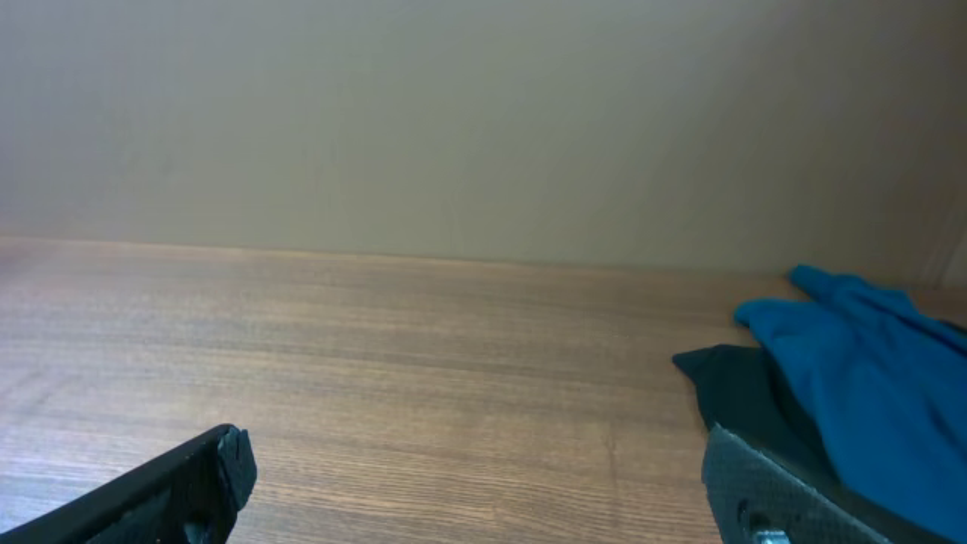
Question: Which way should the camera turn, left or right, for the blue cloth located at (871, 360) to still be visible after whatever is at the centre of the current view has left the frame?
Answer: Right

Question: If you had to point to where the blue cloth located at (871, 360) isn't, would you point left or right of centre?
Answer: Left

